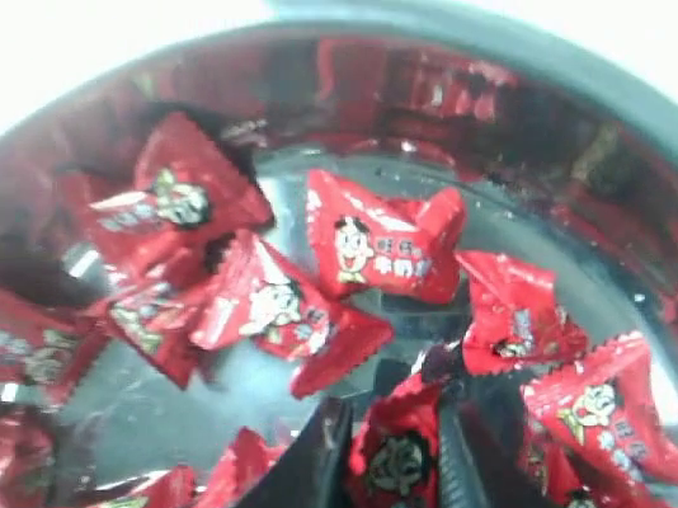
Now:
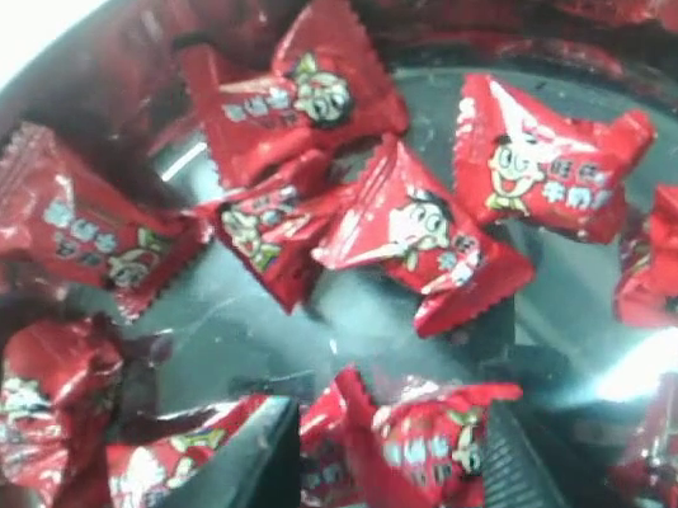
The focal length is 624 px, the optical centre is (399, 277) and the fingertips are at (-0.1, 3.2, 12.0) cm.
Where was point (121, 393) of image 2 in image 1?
[56, 472]
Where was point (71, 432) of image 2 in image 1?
out of view
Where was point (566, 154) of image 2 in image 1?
[387, 233]
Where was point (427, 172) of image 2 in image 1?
[279, 257]
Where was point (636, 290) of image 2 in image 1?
[472, 340]
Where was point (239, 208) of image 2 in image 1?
[122, 306]
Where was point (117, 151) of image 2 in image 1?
[34, 261]
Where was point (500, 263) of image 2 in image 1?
[353, 328]
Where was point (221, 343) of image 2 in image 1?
[134, 421]
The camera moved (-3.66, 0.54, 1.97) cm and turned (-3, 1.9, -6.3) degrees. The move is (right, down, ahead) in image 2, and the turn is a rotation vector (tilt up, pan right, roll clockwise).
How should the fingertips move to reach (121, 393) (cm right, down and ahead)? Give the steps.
In image 1: (56, 472)
Lens distortion: small
Without the rotation = (56, 472) rotated by (3, -1.9, 6.3) degrees = (16, 400)
Parallax in x = 16 - 121 = -105 px
Pixels from centre = 16 - 399 = -383 px
Depth = (focal length * move right - pixels from centre * move ahead) / parallax = (624 * (-3.66) - (-383) * 1.97) / (-105) = (-2283.84 - (-754.51)) / (-105) = -1529.33 / (-105) = 14.6 cm
Right of the camera = (x - centre x) * depth / focal length = (121 - 399) * 14.6 / 624 = -6.5 cm
Down from the camera = (y - centre y) * depth / focal length = (393 - 277) * 14.6 / 624 = 2.7 cm
Offset = (right, down, depth) - fingertips = (-6.5, 2.7, 14.6) - (-0.1, 3.2, 12.0) = (-6.4, -0.5, 2.6) cm
Would the fingertips close on that exact spot? no
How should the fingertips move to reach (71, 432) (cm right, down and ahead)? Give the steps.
In image 1: out of view, so can't triangulate
Depth: about 12.7 cm
Right of the camera = (x - centre x) * depth / focal length = (71 - 399) * 12.7 / 624 = -6.7 cm
Down from the camera = (y - centre y) * depth / focal length = (432 - 277) * 12.7 / 624 = 3.2 cm
Offset = (right, down, depth) - fingertips = (-6.7, 3.2, 12.7) - (-0.1, 3.2, 12.0) = (-6.6, 0.0, 0.7) cm
Would the fingertips close on that exact spot? no
